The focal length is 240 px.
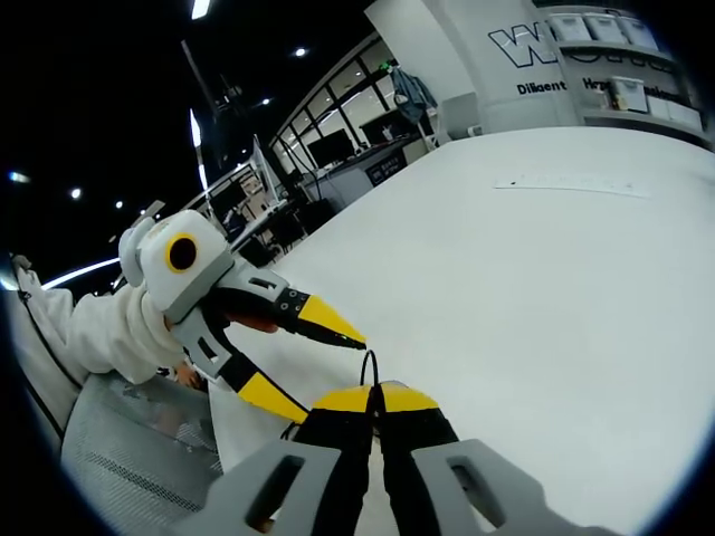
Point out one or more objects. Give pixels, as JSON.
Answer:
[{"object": "ring", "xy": [371, 363]}]

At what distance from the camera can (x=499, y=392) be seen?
125 mm

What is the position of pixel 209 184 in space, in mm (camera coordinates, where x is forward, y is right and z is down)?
(4377, -3803, -2135)

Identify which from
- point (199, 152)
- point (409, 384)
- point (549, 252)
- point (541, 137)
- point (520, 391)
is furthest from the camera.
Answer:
point (199, 152)

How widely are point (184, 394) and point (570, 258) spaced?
1.708 ft

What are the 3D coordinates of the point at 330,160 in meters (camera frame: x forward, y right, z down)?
(2.572, -0.473, -1.371)

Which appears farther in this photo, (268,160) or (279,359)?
(268,160)

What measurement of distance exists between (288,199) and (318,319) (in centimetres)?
69.1

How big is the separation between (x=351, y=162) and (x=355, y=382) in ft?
7.948

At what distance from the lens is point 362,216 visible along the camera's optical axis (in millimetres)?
556

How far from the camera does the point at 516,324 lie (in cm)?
15.8

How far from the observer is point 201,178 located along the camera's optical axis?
156.73 inches

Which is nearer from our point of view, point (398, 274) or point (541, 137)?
point (398, 274)

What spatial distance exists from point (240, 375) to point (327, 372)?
0.356 feet

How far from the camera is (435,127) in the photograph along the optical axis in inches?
82.31

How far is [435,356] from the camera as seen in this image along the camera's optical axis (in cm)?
17.6

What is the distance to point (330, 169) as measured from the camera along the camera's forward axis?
8.343 ft

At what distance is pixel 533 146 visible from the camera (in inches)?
17.66
